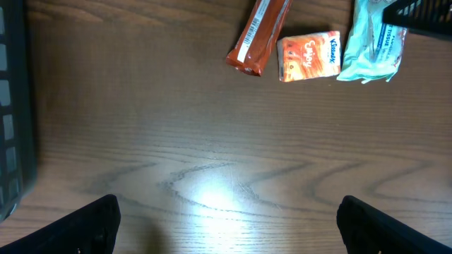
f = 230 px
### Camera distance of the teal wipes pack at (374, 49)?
10.8 inches

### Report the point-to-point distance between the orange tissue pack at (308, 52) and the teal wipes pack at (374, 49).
3.1 inches

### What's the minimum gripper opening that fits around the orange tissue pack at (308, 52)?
2.0 inches

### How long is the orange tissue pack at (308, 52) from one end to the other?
3.0 inches

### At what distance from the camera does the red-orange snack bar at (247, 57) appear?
11.2 inches

